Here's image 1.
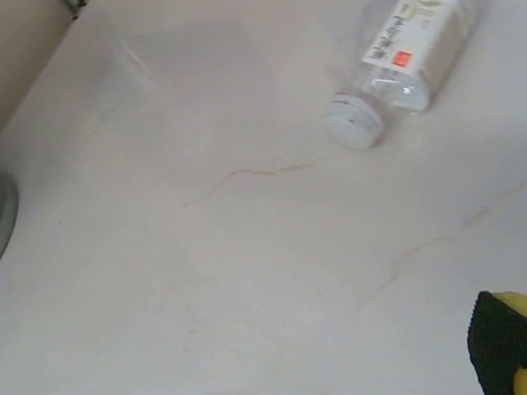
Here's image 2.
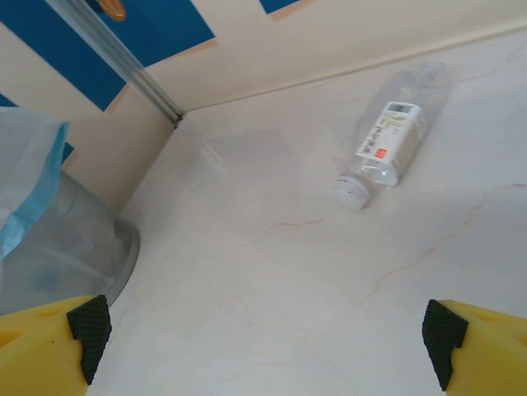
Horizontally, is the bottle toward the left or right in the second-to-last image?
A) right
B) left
A) right

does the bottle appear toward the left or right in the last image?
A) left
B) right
B) right

